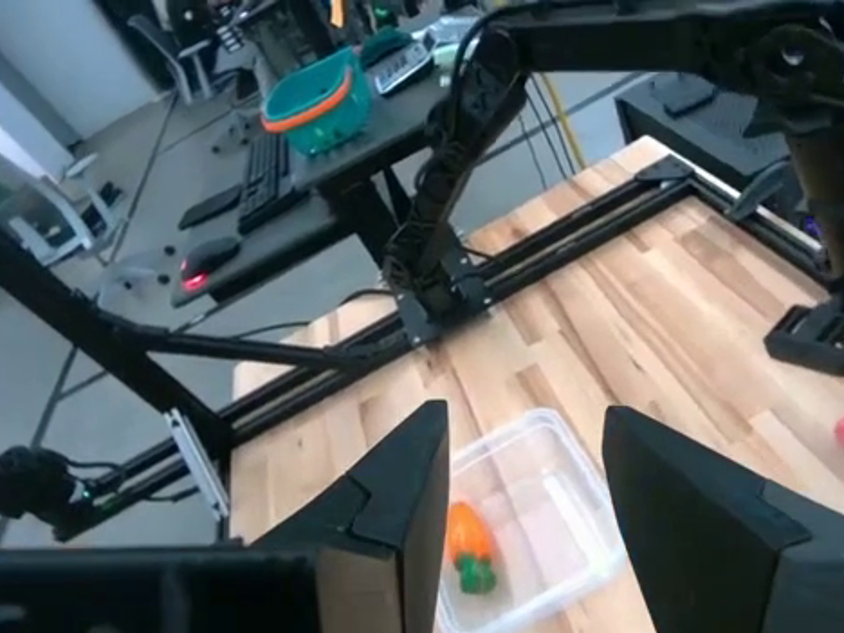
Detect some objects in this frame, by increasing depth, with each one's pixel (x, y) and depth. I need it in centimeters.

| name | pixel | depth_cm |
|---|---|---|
| orange toy carrot | [467, 543] | 53.1 |
| teal plastic basket | [323, 105] | 95.8 |
| black computer mouse | [204, 258] | 109.3 |
| black keyboard | [267, 188] | 118.1 |

